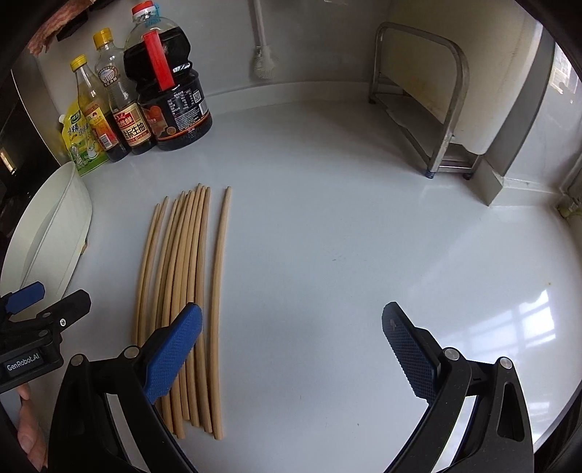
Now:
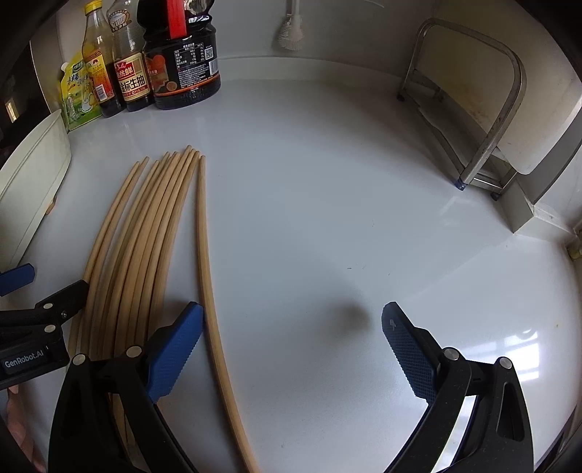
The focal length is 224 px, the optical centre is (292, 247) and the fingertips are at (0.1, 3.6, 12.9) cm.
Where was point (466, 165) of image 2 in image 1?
[431, 156]
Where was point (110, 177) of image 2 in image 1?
[136, 217]
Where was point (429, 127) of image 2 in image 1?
[398, 127]
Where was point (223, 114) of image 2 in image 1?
[221, 149]
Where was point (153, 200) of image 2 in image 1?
[182, 232]
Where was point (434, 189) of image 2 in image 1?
[408, 184]
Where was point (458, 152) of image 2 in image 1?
[425, 145]
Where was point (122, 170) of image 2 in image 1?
[145, 211]
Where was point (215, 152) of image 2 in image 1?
[222, 185]
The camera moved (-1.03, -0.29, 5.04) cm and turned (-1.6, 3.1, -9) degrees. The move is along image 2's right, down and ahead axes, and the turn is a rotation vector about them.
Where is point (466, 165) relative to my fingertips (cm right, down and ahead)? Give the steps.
Match in image 1: (431, 156)
Lens distortion: too large to triangulate
Estimated depth ≈ 16.8 cm
Right of the camera ≈ 18.2 cm
Down from the camera ≈ -8.6 cm
Offset = (right, down, depth) - fingertips = (18.2, -8.6, 16.8) - (0.1, 3.6, 12.9) = (18.1, -12.2, 3.9) cm
Between the fingers? no
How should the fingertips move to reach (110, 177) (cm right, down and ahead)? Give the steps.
Match in image 1: (136, 217)
Lens distortion: too large to triangulate
Estimated depth ≈ 16.3 cm
Right of the camera ≈ -18.5 cm
Down from the camera ≈ -7.2 cm
Offset = (right, down, depth) - fingertips = (-18.5, -7.2, 16.3) - (0.1, 3.6, 12.9) = (-18.6, -10.8, 3.4) cm
Between the fingers? no
